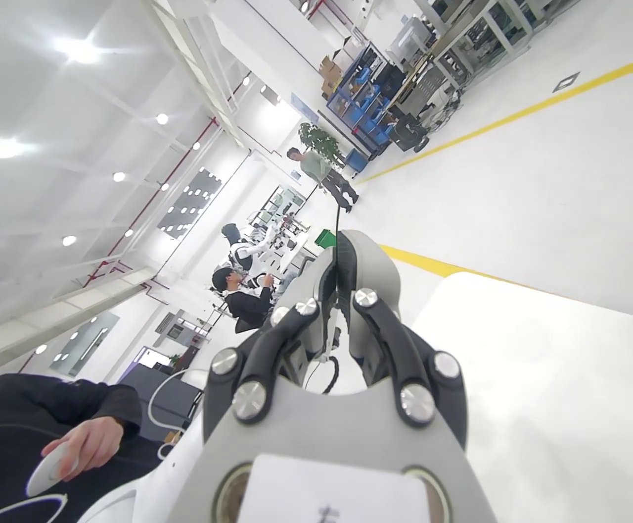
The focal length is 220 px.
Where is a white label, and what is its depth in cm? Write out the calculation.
Location: (337, 496)
Edges: (247, 489), (427, 489)
Size in the image = 427 − 247 = 180 px
Actual size ≈ 3.7 cm
Distance = focal length × actual size ÷ size in the image = 220 × 3.7 ÷ 180 = 4.5 cm
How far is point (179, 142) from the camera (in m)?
5.851
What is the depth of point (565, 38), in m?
1.934
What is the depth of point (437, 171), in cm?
238.0
